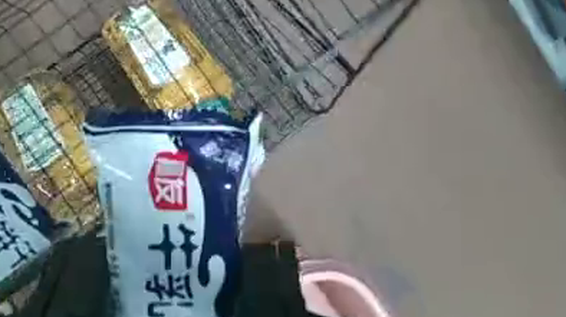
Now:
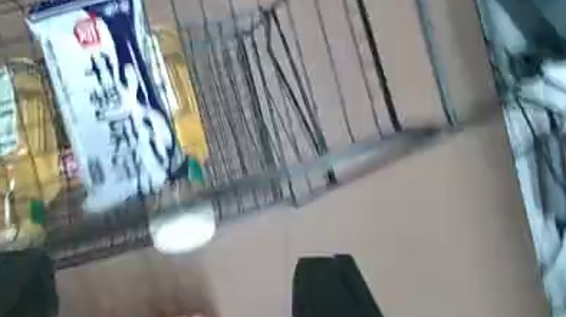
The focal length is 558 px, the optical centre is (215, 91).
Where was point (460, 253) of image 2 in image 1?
[487, 99]
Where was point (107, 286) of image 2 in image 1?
hidden
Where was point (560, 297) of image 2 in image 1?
out of view
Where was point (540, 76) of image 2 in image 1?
out of view
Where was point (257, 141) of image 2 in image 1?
[269, 68]
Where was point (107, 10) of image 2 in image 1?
moved
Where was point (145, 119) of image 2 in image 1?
moved
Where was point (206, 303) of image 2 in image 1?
[277, 227]
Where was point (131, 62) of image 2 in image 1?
moved
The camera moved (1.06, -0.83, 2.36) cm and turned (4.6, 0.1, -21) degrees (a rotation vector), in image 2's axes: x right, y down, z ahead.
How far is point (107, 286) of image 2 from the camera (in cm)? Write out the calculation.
Match in image 1: hidden, so can't triangulate
Depth ~ 58.3 cm
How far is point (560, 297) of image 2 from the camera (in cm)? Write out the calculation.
Match in image 1: out of view, so can't triangulate
Depth ~ 63.5 cm
